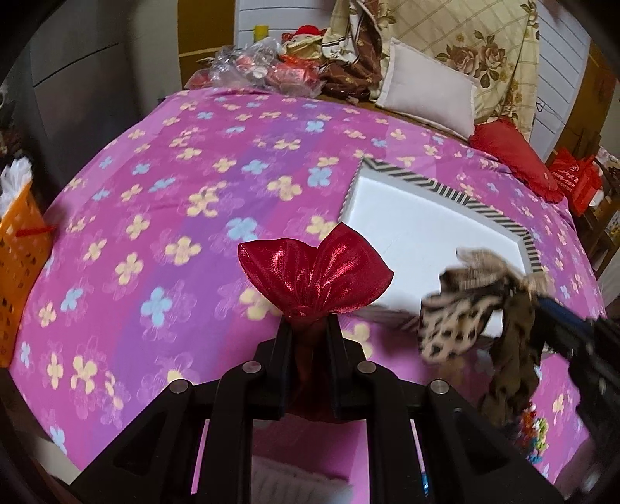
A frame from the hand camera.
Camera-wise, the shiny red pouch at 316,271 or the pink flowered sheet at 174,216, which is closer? The shiny red pouch
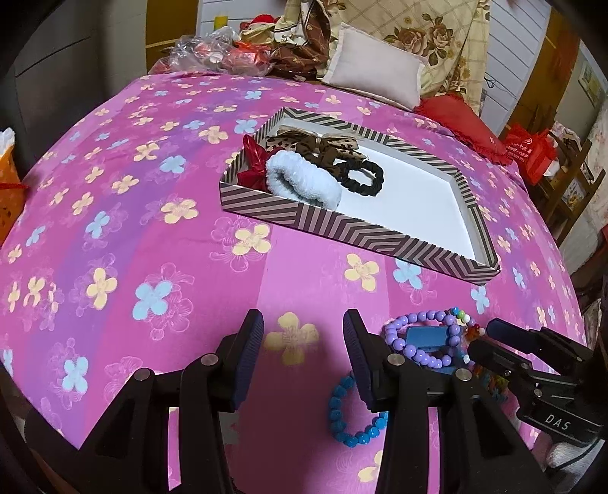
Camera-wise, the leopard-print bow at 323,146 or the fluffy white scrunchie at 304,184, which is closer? The fluffy white scrunchie
